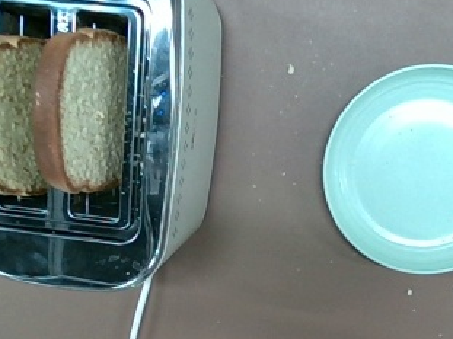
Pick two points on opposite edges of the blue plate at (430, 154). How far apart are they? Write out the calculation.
Real size ≈ 19.7 cm
Edge pixels: (429, 66), (429, 272)
Apparent size = 272 - 66 = 206 px
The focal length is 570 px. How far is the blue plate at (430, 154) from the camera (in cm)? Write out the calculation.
Depth = focal length × real size / apparent size = 570 × 19.7 / 206 = 54.5 cm
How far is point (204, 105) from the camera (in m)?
0.471
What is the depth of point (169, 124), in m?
0.383
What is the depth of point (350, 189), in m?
0.555
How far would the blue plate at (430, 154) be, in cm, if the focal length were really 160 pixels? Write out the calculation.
Depth = focal length × real size / apparent size = 160 × 19.7 / 206 = 15.3 cm
